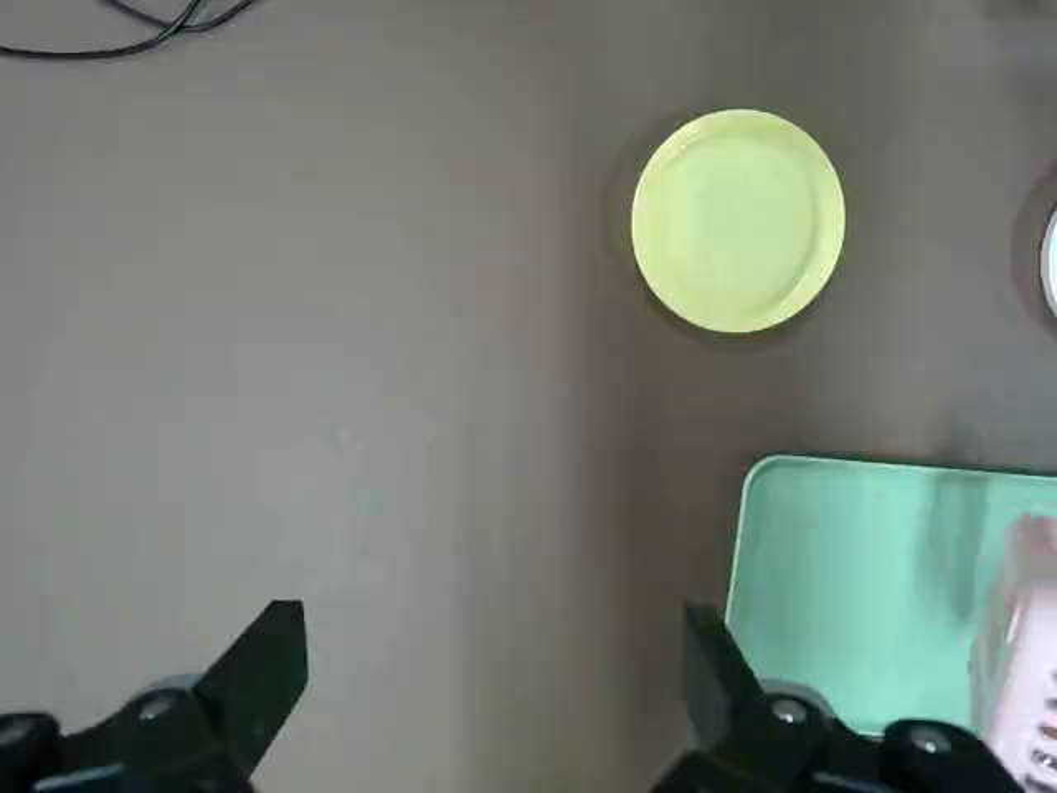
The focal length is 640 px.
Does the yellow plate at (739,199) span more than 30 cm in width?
no
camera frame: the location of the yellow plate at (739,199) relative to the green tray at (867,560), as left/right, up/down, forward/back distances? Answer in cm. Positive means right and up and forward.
[-14, 33, -5]
